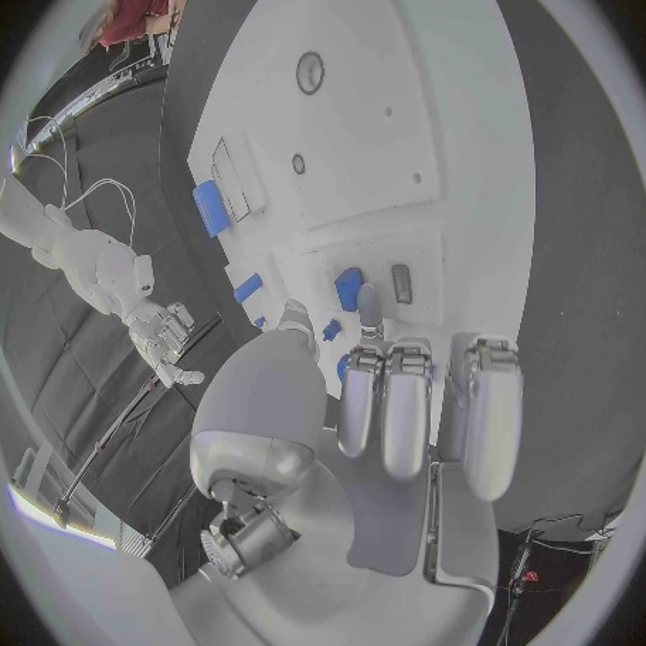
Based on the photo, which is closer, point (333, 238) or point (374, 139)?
point (374, 139)

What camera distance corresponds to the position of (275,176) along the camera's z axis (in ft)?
0.477

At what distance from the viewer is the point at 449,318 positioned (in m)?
0.115

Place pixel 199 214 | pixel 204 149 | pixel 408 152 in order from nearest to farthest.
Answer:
pixel 408 152
pixel 204 149
pixel 199 214

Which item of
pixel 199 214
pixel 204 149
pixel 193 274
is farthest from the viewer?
pixel 193 274

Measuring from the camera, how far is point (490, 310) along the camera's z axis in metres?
0.092

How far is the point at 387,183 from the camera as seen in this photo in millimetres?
92

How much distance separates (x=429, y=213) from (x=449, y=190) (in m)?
0.016

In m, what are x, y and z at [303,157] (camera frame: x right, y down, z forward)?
(-0.014, -0.093, 0.116)

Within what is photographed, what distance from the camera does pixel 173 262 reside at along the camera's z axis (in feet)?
2.795

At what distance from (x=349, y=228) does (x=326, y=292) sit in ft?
0.182

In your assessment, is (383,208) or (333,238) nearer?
(383,208)

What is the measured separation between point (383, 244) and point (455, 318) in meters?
0.064

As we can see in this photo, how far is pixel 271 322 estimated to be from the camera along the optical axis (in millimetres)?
285

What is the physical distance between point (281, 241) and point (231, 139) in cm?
9.9

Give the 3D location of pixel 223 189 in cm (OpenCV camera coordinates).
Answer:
(-11.9, -12.7, 18.9)

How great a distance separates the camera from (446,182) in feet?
0.254

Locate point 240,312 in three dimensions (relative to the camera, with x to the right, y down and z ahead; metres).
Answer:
(-0.196, -0.020, 0.429)

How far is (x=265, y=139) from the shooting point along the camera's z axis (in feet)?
0.426

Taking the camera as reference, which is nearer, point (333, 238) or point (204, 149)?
point (333, 238)

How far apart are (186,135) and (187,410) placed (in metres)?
1.080

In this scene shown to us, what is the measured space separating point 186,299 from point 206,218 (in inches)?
36.30

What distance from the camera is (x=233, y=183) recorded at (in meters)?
0.165
